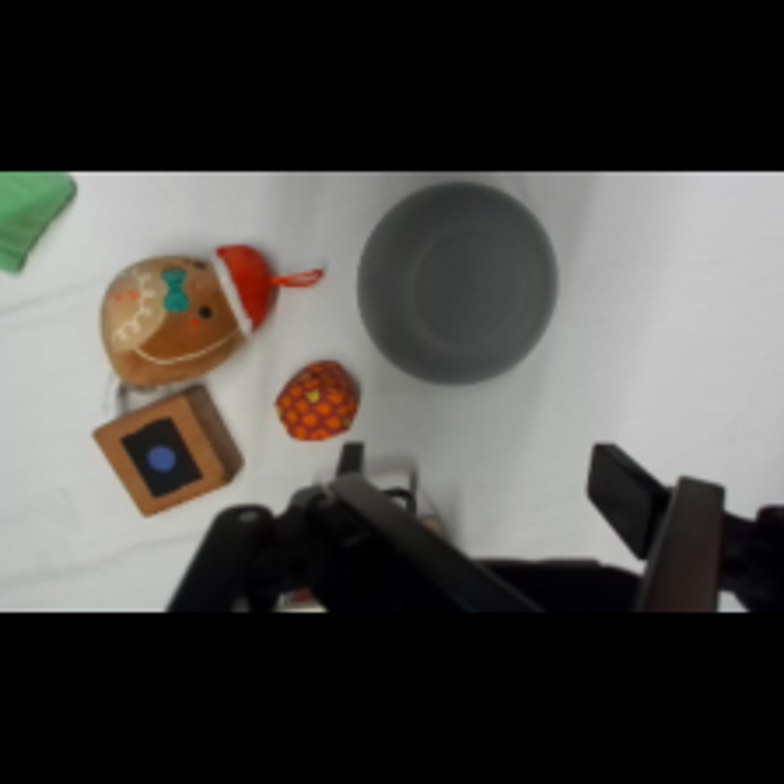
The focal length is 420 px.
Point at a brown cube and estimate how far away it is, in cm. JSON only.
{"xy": [166, 449], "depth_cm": 36.2}
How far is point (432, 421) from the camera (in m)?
0.403
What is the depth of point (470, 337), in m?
0.327
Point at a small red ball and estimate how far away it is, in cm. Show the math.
Position in the image: (316, 400)
Edge pixels: (278, 400), (358, 400)
Span in the image = 358 - 278 = 80 px
Actual span ~ 6.7 cm
Distance = focal length * actual span / span in the image = 420 * 6.7 / 80 = 35.2 cm
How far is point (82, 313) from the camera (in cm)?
36.7
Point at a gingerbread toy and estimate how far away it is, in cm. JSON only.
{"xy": [176, 316], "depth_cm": 29.9}
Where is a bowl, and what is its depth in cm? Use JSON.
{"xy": [460, 281], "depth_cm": 32.0}
